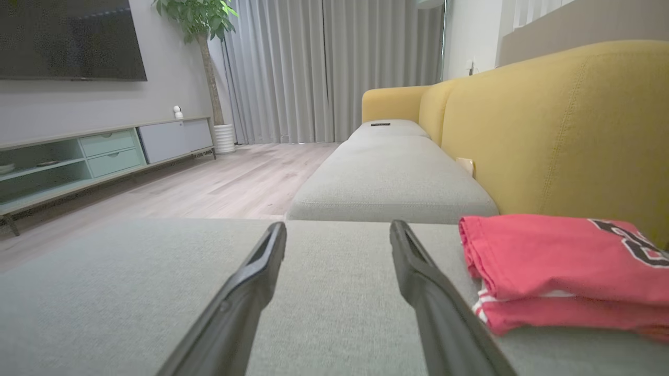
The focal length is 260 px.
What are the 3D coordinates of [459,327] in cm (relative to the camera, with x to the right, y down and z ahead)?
(3.1, 2.9, 6.3)

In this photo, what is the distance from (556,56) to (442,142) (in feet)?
3.12

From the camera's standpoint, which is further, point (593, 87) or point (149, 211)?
point (149, 211)

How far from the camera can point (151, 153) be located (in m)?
2.22

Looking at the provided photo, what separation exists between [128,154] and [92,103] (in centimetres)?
56.9

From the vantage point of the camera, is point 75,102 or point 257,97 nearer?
point 75,102

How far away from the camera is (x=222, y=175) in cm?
239.9

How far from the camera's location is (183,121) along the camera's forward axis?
2.58 m

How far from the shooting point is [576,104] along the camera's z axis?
0.46 metres

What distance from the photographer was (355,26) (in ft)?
10.74

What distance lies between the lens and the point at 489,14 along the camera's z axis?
1.60m

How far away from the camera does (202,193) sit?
1.91 m

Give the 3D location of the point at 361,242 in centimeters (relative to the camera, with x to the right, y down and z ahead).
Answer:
(4.0, 5.0, 38.6)

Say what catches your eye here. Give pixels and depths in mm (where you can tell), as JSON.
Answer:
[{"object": "yellow backrest", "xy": [564, 130], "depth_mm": 476}, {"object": "black printed marking", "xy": [635, 243]}]

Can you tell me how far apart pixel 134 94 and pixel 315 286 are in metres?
3.12

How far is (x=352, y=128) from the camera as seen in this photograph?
3792 millimetres

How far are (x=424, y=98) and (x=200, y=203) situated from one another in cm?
206.4

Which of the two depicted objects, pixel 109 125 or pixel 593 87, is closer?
pixel 593 87
